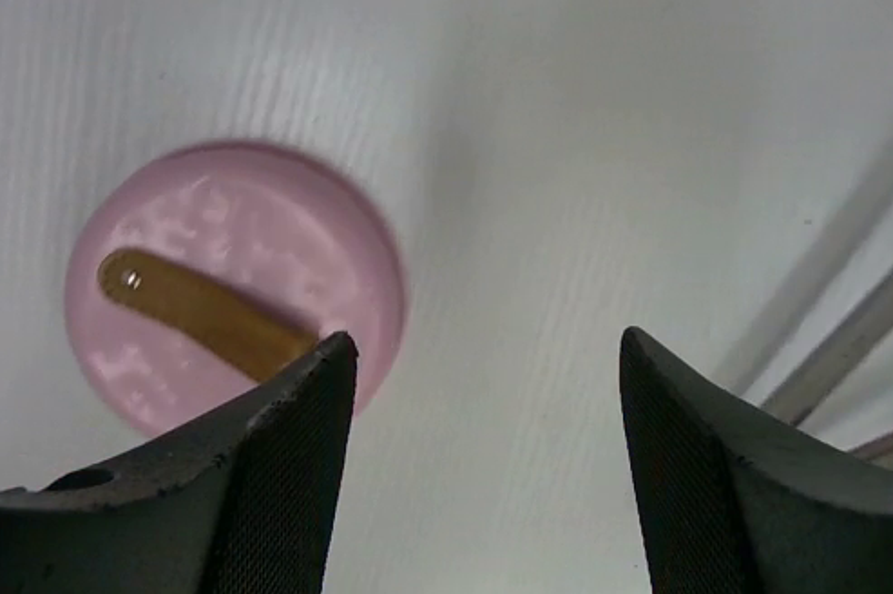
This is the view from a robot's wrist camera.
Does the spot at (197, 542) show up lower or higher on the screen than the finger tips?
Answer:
The spot at (197, 542) is lower in the picture.
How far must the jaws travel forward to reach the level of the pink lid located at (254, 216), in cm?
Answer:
Moving straight along its axis, the tool tip reaches the level of the pink lid located at (254, 216) after 7.3 cm.
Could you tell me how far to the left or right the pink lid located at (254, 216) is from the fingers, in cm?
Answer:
The arm's lateral step to align the jaws with the pink lid located at (254, 216) is 7.3 cm left.
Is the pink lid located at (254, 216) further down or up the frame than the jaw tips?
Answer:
In the frame, the pink lid located at (254, 216) appears further up.
